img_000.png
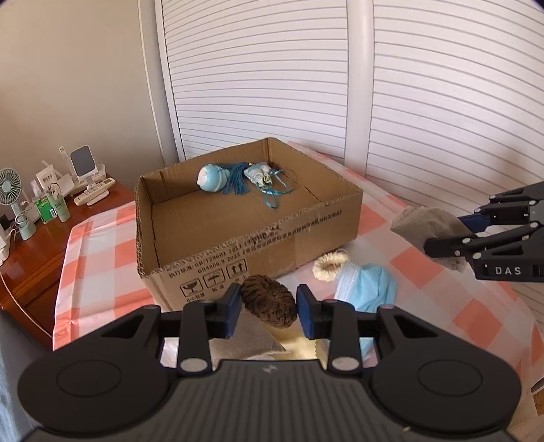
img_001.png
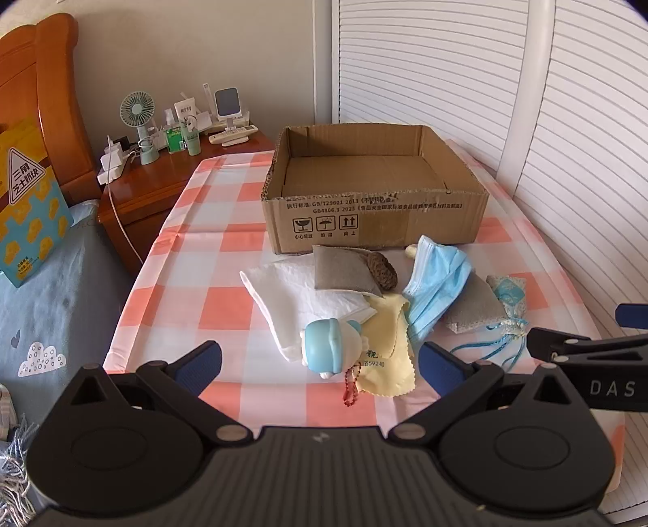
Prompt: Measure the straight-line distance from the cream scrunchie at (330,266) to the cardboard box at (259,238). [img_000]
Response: 0.097 m

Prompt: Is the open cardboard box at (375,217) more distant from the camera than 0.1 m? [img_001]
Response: yes

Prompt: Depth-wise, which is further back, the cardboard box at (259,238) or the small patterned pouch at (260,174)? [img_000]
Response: the small patterned pouch

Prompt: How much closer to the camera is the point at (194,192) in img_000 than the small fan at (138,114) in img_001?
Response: 0.175 m

